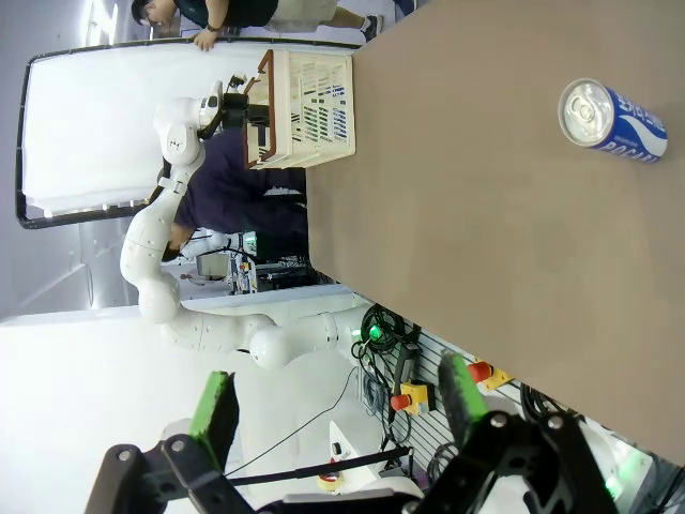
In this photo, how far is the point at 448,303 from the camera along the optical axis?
0.631m

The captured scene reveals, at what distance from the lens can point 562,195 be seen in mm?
399

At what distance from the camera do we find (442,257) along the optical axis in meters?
0.635

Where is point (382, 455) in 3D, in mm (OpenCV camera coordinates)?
(95, 438, 809)

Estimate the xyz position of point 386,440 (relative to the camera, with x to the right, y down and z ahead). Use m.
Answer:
(0.145, 0.558, 1.133)

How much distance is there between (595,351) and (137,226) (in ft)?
3.262

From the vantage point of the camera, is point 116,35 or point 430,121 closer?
point 430,121

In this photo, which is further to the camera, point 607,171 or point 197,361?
point 197,361

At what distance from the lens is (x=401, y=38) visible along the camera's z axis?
65.5cm

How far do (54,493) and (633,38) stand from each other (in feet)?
10.016

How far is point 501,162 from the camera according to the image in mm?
484

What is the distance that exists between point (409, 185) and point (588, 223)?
1.251 ft

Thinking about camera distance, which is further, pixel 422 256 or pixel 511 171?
pixel 422 256

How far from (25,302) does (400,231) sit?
2.731 meters

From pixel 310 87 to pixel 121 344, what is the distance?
65.33 inches

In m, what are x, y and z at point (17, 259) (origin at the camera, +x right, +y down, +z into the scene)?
(-2.272, -0.036, 2.028)

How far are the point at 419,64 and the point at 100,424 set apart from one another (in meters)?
2.262

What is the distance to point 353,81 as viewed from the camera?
86.0 cm

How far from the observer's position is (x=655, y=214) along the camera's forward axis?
0.944 feet

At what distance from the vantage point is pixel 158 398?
6.118 feet

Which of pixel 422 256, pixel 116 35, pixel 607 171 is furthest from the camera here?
pixel 116 35

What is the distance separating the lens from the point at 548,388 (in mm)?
436

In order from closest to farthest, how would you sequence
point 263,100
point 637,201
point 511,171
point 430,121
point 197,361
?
1. point 637,201
2. point 511,171
3. point 430,121
4. point 263,100
5. point 197,361
